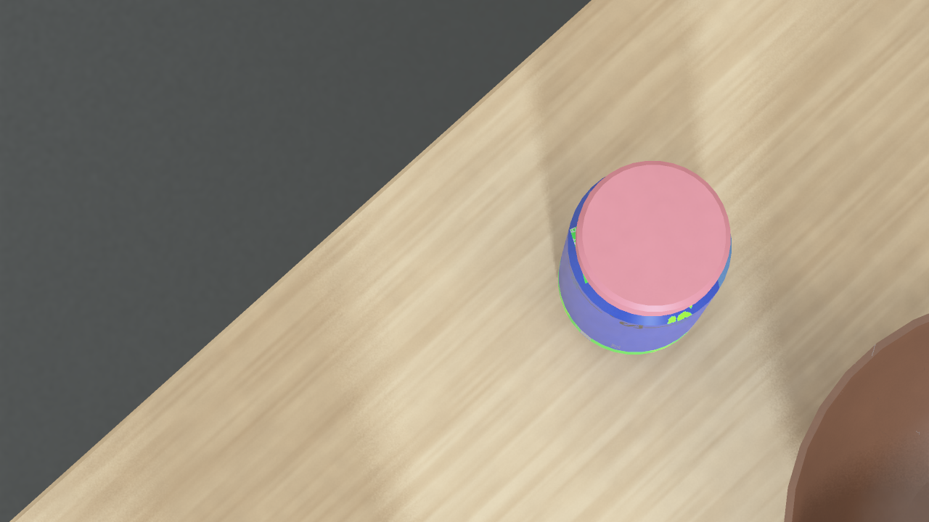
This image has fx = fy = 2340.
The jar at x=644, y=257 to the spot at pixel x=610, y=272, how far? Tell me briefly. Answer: Somewhere around 0.6 inches.
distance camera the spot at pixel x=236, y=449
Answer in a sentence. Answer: It's roughly 38.1 inches from the lens.
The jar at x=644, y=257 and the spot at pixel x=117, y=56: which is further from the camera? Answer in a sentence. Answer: The spot at pixel x=117, y=56, it's more distant.
